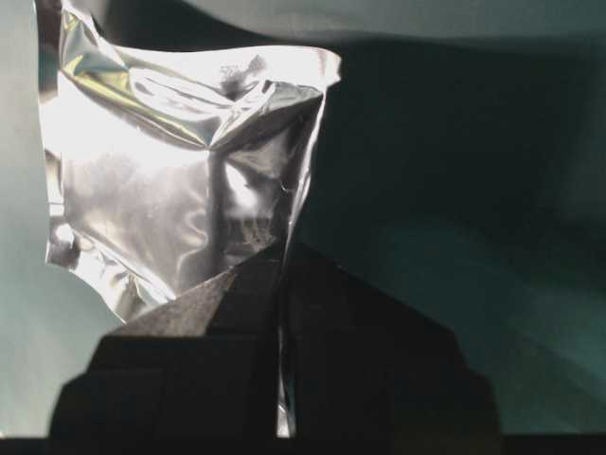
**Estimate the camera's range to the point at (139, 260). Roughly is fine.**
0.21 m

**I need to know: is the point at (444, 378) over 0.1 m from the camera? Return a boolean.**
False

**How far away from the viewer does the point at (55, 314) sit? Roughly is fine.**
0.29 m

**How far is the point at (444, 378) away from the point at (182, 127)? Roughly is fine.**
0.12 m

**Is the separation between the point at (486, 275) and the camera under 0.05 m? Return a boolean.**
False

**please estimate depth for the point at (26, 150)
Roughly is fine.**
0.27 m

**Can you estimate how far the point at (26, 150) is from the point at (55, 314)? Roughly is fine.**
0.08 m

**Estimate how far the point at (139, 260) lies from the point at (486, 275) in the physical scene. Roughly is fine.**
0.12 m

